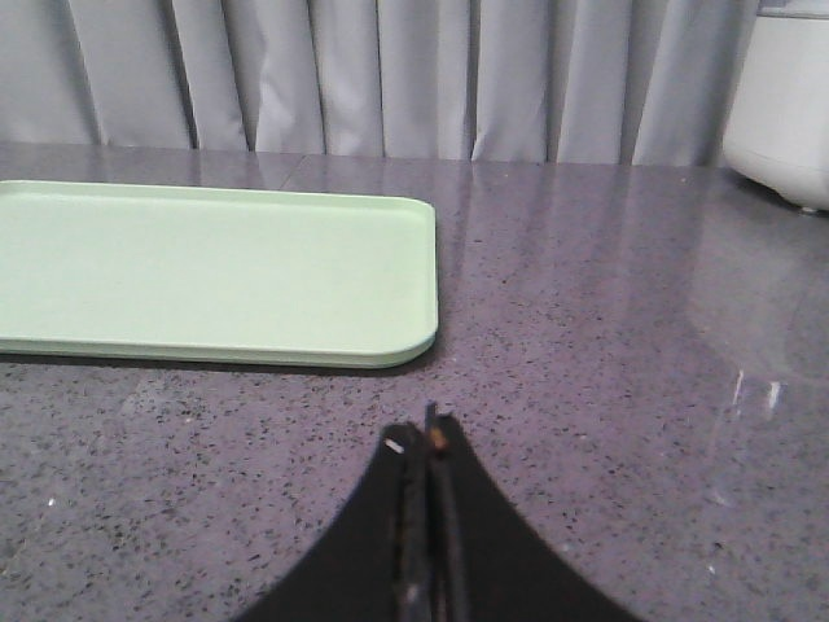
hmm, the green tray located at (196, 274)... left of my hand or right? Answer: left
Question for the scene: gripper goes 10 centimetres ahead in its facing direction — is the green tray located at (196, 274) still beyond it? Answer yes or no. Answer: yes
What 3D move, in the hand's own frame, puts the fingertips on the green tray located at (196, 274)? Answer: left by 13.8 centimetres, then down by 5.6 centimetres, then forward by 27.9 centimetres
